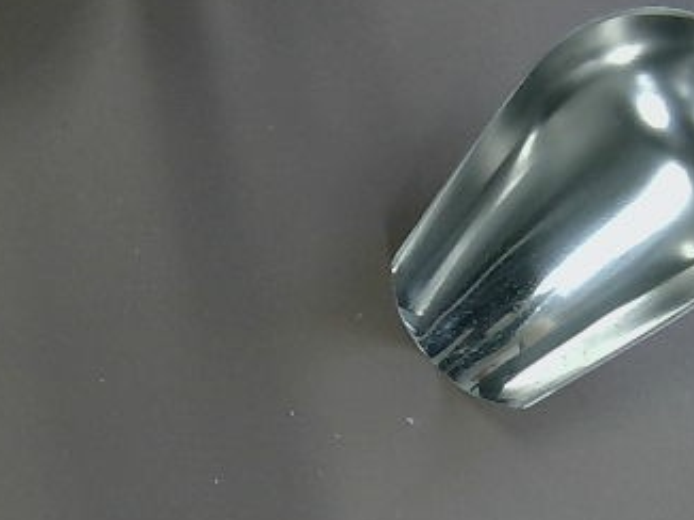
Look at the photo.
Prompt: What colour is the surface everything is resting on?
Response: The surface is a dull brownish grey.

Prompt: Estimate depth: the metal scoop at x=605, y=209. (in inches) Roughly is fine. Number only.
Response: 13

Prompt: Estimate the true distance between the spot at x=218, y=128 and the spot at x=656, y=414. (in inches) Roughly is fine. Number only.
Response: 8

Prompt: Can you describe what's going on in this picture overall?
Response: A shiny, curved metal scoop lies on the right side of a plain brownish-grey surface, partly cut off by the edge of the picture. Bright reflections run along its polished inside. The rest of the surface is mostly bare, with soft shadows and a few tiny pale specks.

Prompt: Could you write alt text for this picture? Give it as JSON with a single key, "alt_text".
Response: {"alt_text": "A shiny metal scoop lying on a plain grey surface dotted with a few tiny pale specks."}

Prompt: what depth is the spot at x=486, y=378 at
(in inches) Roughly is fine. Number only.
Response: 14

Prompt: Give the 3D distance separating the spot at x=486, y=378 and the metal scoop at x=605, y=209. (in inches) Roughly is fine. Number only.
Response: 3

